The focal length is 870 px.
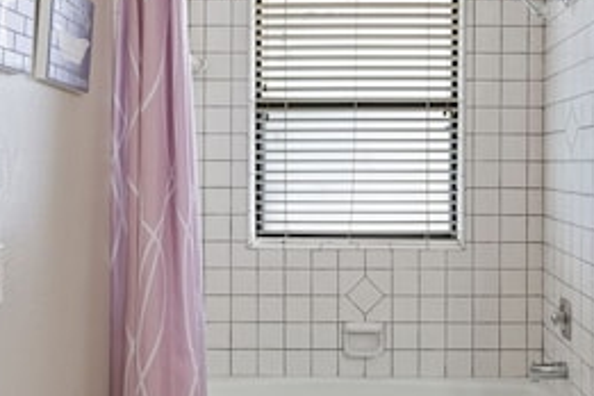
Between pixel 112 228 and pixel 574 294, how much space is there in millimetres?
1557

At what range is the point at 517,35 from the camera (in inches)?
135

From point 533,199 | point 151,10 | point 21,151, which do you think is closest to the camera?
point 21,151

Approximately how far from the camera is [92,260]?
237cm

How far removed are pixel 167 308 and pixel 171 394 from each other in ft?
0.79

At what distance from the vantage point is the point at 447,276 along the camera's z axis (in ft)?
11.5

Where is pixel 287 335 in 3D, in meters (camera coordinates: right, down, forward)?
(-0.03, 0.55, 3.57)

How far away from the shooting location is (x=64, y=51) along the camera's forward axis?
2.08 meters

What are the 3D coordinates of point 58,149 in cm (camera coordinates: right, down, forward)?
(-56, -12, 211)

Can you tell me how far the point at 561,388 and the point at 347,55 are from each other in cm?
153

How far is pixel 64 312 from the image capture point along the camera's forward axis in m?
2.18

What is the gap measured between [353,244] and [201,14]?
111cm

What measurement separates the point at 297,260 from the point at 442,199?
645 mm

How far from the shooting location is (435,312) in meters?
3.52

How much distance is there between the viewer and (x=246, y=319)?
3578mm

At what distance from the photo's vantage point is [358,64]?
355cm

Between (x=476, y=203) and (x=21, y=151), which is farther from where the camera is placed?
(x=476, y=203)

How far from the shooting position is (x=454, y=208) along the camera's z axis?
11.6 feet

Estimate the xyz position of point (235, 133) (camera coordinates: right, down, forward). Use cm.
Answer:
(-24, -27, 356)

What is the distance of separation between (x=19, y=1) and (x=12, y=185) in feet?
1.24

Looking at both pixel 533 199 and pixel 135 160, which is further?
pixel 533 199

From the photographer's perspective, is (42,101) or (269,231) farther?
(269,231)

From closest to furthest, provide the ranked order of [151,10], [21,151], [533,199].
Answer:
[21,151] → [151,10] → [533,199]
